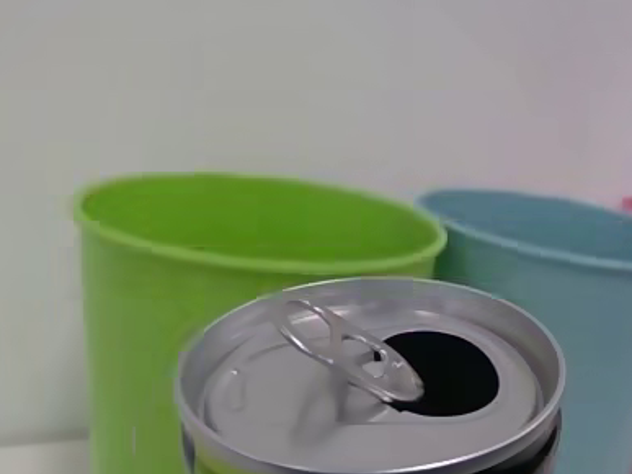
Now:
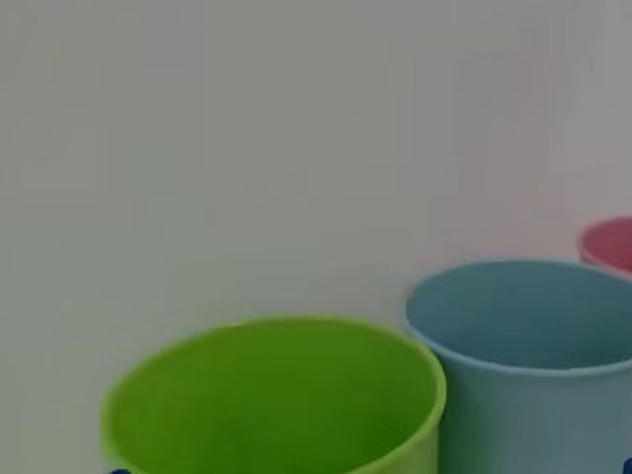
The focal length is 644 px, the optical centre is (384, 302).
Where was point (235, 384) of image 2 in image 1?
[225, 245]
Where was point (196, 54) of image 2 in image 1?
out of view
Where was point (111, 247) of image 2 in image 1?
[137, 99]
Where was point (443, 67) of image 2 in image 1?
[511, 11]
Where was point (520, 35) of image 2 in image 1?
out of view
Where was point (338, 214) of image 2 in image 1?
[374, 133]
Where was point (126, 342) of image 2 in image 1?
hidden
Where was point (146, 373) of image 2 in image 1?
[131, 188]
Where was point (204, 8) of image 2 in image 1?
out of view
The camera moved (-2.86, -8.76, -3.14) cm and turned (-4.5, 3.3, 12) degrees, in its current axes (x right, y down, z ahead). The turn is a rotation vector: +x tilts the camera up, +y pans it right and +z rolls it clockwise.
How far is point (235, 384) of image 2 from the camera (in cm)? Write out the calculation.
Same point in image 1: (225, 245)
Lens distortion: small
Corrected for the turn = (225, 245) rotated by (4.5, -3.3, -12) degrees = (170, 232)
Parallax in y = 232 - 384 = -152 px
Pixels from centre = 232 - 302 = -70 px
Depth = (focal length * move down - pixels from centre * move ahead) / parallax = (644 * (-8.76) - (-70) * (-3.14)) / (-152) = (-5641.44 - 219.8) / (-152) = -5861.24 / (-152) = 38.6 cm
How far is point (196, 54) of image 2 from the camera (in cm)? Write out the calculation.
Same point in image 1: out of view, so can't triangulate
Depth by eye ≈ 41.2 cm
